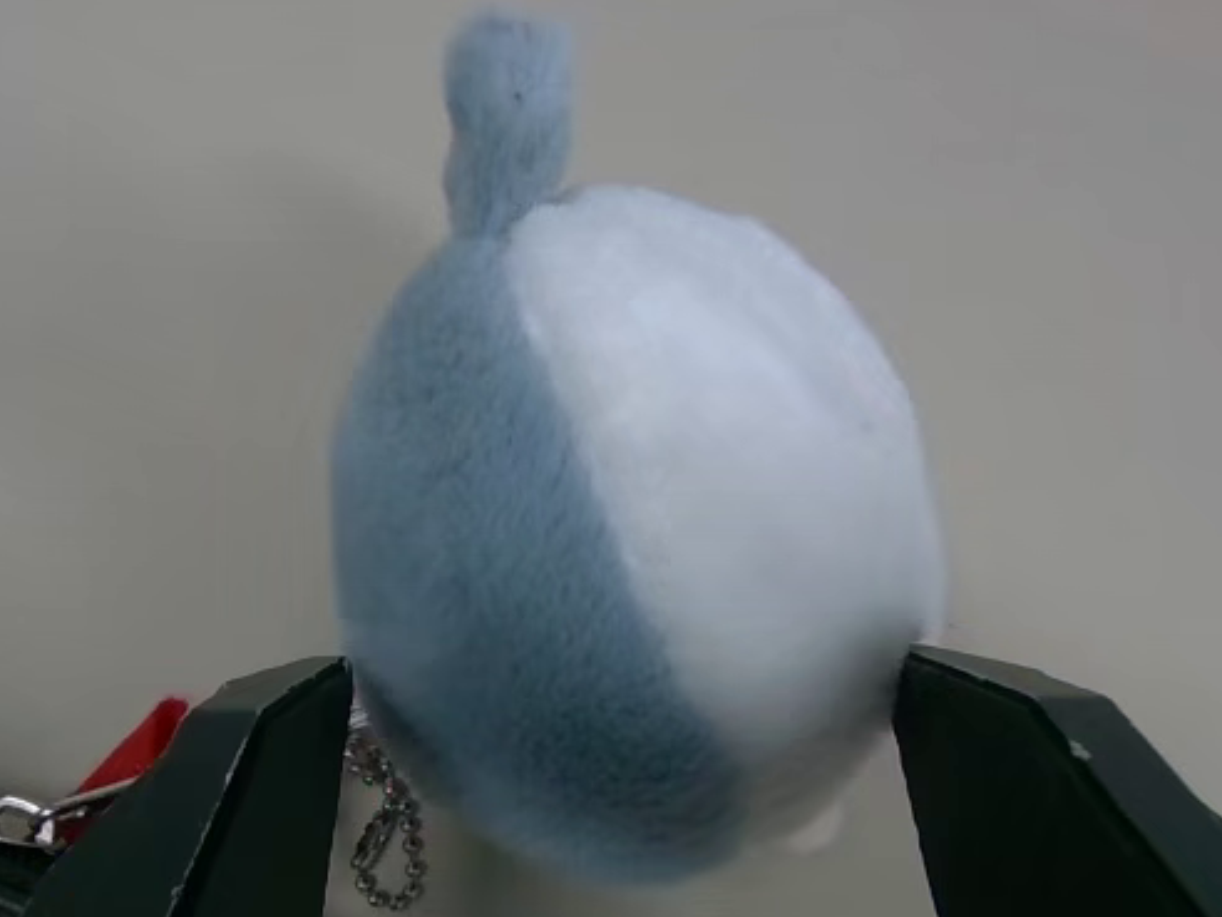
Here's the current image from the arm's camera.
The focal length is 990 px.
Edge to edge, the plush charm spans 0.062 metres.
